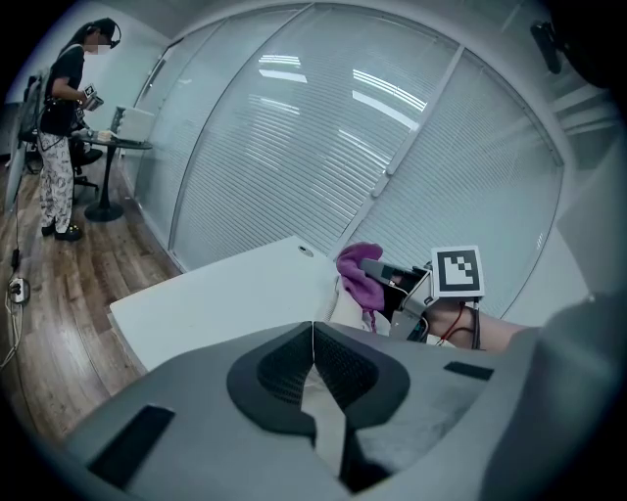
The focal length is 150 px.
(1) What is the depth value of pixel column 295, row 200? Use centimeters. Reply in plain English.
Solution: Pixel column 295, row 200 sits about 63.3cm away.
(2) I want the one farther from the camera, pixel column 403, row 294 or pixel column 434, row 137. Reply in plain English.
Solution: Pixel column 434, row 137 is farther.
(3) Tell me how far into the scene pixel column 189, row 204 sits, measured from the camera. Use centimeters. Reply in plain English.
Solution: Roughly 79.8cm from the viewpoint.
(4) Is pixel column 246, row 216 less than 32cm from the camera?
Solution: No
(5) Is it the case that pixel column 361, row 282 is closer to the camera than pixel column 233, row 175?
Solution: Yes
